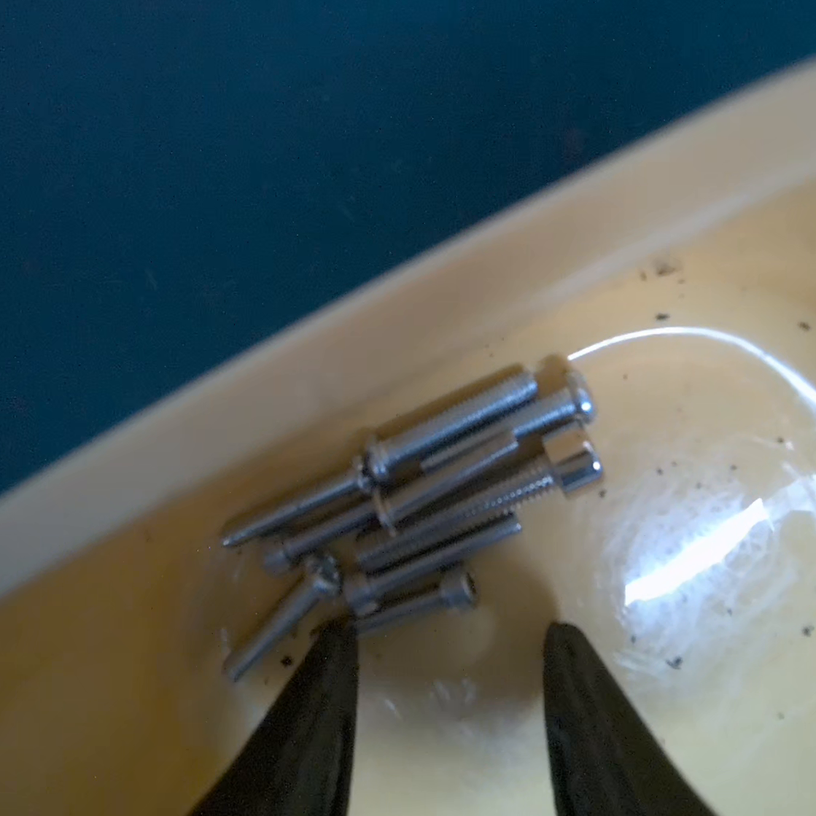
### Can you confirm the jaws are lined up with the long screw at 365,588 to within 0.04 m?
Yep

